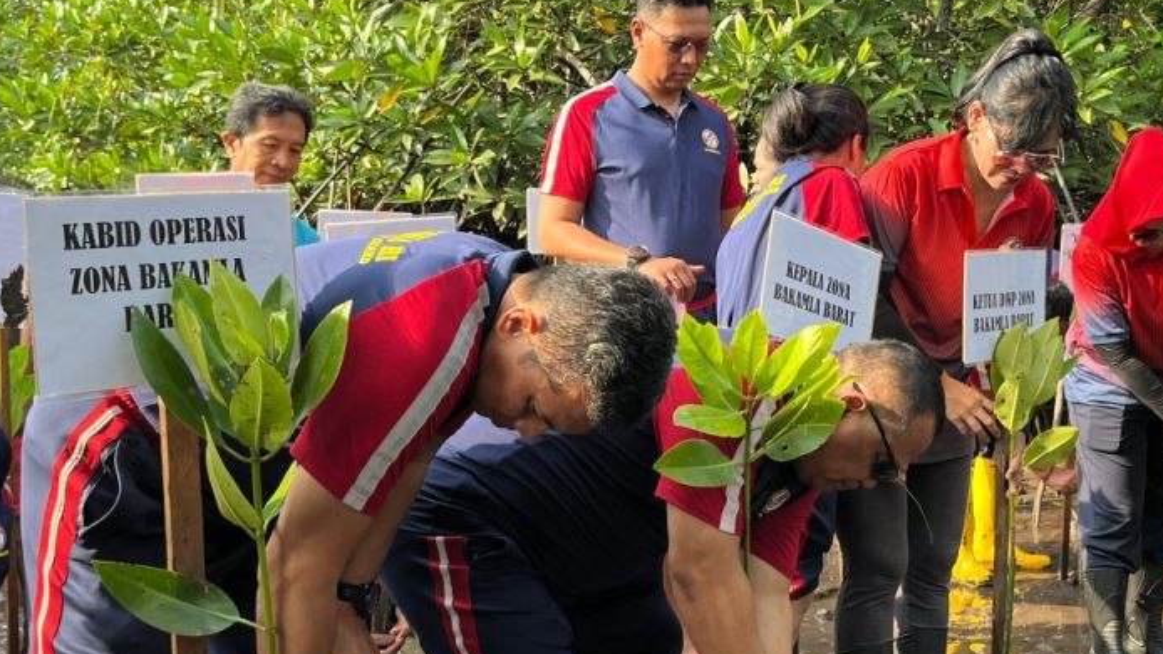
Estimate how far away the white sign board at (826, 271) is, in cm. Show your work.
Edge pixels: (798, 218), (781, 339)
Physical size ≈ 25.8 cm
Apparent size = √((798 − 781)² + (339 − 218)²) = 122 px
Focal length ≈ 1440 px
Distance = focal length × physical size ÷ apparent size = 1440 × 25.8 ÷ 122 = 304.5 cm
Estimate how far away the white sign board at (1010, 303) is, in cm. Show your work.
Edge pixels: (986, 250), (986, 365)
Physical size ≈ 28.7 cm
Apparent size = 365 − 250 = 115 px
Distance = focal length × physical size ÷ apparent size = 1440 × 28.7 ÷ 115 = 359.4 cm
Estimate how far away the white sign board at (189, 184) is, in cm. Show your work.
Edge pixels: (133, 183), (256, 182)
Physical size ≈ 27.8 cm
Apparent size = √((256 − 133)² + (183 − 182)²) = 123 px
Distance = focal length × physical size ÷ apparent size = 1440 × 27.8 ÷ 123 = 325.5 cm
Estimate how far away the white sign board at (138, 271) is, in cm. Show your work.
Edge pixels: (24, 269), (294, 269)
Physical size ≈ 37.6 cm
Apparent size = 294 − 24 = 270 px
Distance = focal length × physical size ÷ apparent size = 1440 × 37.6 ÷ 270 = 200.5 cm
